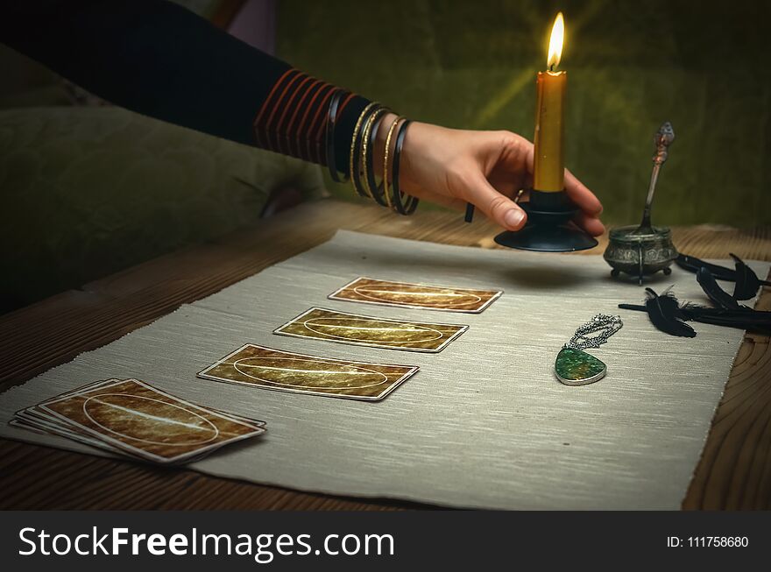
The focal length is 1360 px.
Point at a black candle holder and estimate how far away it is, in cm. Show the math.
Pixel: (548, 226)
Edge pixels: (495, 237), (596, 240)
Size in the image = sqrt((596 - 495)^2 + (240 - 237)^2) = 101 px
Real size ≈ 8.4 cm
Depth = focal length * real size / size in the image = 1360 * 8.4 / 101 = 113.1 cm
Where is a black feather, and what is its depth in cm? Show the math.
Pixel: (701, 264)
Edge pixels: (675, 258), (735, 277)
Size in the image = sqrt((735 - 675)^2 + (277 - 258)^2) = 63 px
Real size ≈ 5.3 cm
Depth = focal length * real size / size in the image = 1360 * 5.3 / 63 = 114.4 cm
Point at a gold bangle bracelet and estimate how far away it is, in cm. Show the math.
Pixel: (365, 154)
Edge pixels: (370, 197), (375, 111)
Size in the image = sqrt((375 - 370)^2 + (197 - 111)^2) = 86 px
Real size ≈ 7.4 cm
Depth = focal length * real size / size in the image = 1360 * 7.4 / 86 = 117.0 cm
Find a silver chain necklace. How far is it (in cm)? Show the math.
Pixel: (582, 360)
Edge pixels: (565, 384), (610, 315)
Size in the image = sqrt((610 - 565)^2 + (384 - 315)^2) = 82 px
Real size ≈ 5.6 cm
Depth = focal length * real size / size in the image = 1360 * 5.6 / 82 = 92.9 cm
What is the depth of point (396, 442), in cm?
84.8
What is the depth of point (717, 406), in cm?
88.7
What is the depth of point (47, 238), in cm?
141.2
